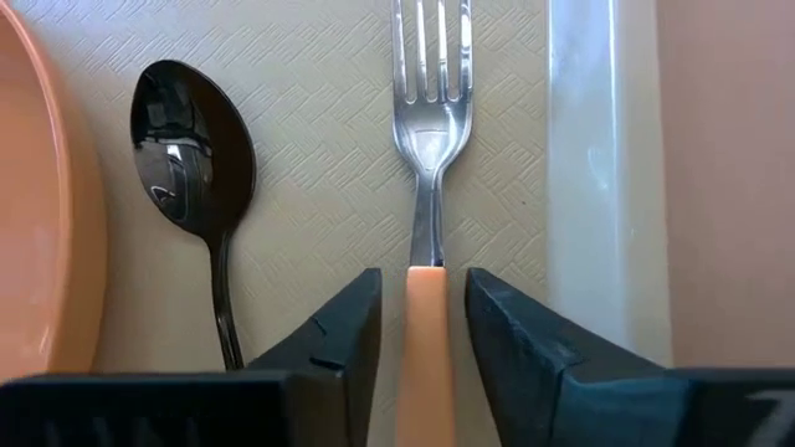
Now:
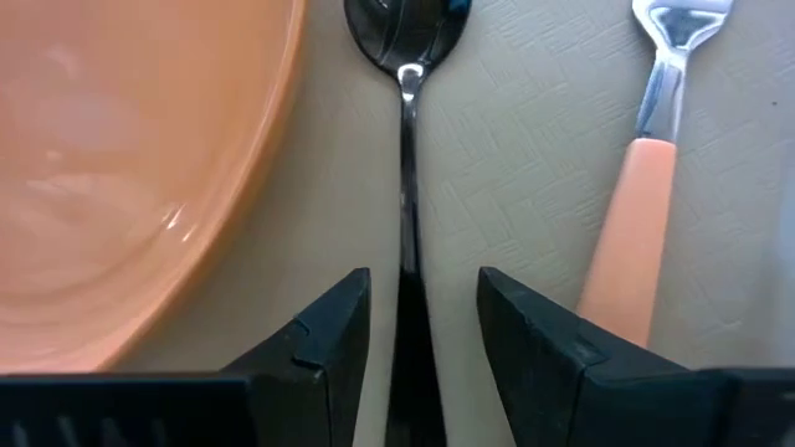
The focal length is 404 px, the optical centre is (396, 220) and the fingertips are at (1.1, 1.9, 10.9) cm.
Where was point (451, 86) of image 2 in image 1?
[256, 234]
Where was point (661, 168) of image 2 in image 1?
[434, 290]
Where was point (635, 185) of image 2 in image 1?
[416, 311]
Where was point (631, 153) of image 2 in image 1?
[408, 280]
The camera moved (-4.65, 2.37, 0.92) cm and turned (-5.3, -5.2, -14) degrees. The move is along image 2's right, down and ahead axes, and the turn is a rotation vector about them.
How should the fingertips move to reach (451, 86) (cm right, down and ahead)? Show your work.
Match in image 1: (256, 234)
Lens distortion: small
Corrected for the turn = (256, 234) rotated by (5.3, 5.2, 14) degrees = (300, 168)
Parallax in x = 300 − 451 = -151 px
Pixels from centre = 300 − 396 = -96 px
Depth = (focal length × move right − pixels from centre × move ahead) / parallax = (404 × (-4.65) − (-96) × 0.92) / (-151) = (-1878.6 − (-88.32)) / (-151) = -1790.28 / (-151) = 11.9 cm
Right of the camera = (x − centre x) × depth / focal length = (451 − 396) × 11.9 / 404 = 1.6 cm
Down from the camera = (y − centre y) × depth / focal length = (86 − 220) × 11.9 / 404 = -3.9 cm
Offset = (right, down, depth) − fingertips = (1.6, -3.9, 11.9) − (1.1, 1.9, 10.9) = (0.5, -5.8, 1.0) cm
Between the fingers? no
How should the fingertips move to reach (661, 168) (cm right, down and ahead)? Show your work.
Match in image 1: (434, 290)
Lens distortion: small
Corrected for the turn = (434, 290) rotated by (5.3, 5.2, 14) degrees = (457, 264)
Parallax in x = 457 − 661 = -204 px
Pixels from centre = 457 − 396 = 61 px
Depth = (focal length × move right − pixels from centre × move ahead) / parallax = (404 × (-4.65) − 61 × 0.92) / (-204) = (-1878.6 − 56.12) / (-204) = -1934.72 / (-204) = 9.5 cm
Right of the camera = (x − centre x) × depth / focal length = (661 − 396) × 9.5 / 404 = 6.2 cm
Down from the camera = (y − centre y) × depth / focal length = (168 − 220) × 9.5 / 404 = -1.2 cm
Offset = (right, down, depth) − fingertips = (6.2, -1.2, 9.5) − (1.1, 1.9, 10.9) = (5.1, -3.1, -1.4) cm
Between the fingers? no
